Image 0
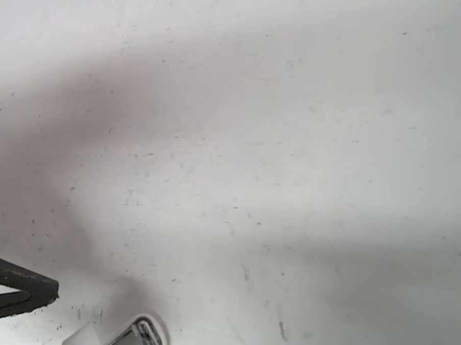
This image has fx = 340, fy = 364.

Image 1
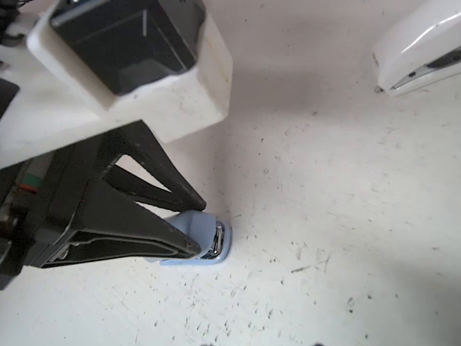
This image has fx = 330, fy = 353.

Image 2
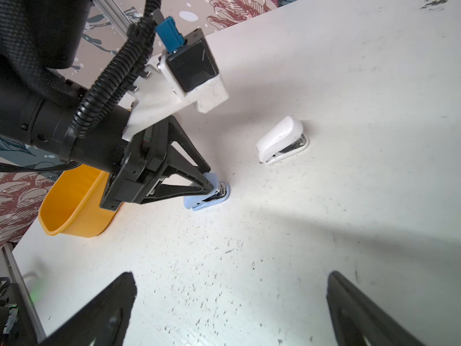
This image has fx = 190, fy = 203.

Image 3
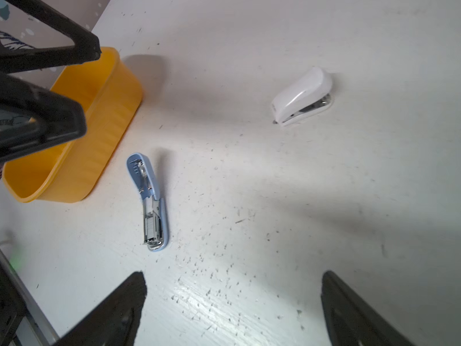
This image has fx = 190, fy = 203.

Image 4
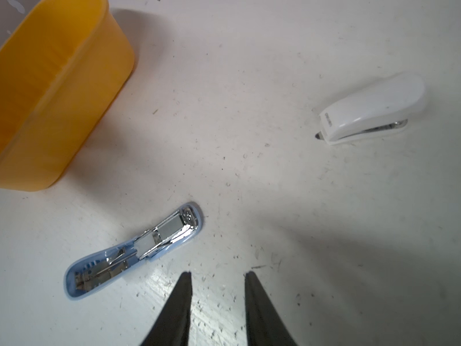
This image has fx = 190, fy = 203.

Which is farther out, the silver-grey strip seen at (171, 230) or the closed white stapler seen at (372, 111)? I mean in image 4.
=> silver-grey strip
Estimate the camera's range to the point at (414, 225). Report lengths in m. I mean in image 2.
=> 0.16
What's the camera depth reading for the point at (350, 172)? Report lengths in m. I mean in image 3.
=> 0.18
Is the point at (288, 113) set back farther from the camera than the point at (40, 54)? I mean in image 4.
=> no
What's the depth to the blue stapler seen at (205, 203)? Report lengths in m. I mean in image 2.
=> 0.27
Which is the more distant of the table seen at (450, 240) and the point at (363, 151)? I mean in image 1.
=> point at (363, 151)
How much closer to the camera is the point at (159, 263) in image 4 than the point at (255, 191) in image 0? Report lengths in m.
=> 0.03
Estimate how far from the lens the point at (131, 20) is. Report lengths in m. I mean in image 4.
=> 0.29
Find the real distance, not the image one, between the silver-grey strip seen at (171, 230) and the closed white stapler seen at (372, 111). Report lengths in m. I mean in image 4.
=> 0.17
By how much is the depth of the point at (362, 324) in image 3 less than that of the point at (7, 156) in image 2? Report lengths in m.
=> 0.46
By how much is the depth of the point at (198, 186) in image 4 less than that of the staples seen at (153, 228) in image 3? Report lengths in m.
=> 0.04
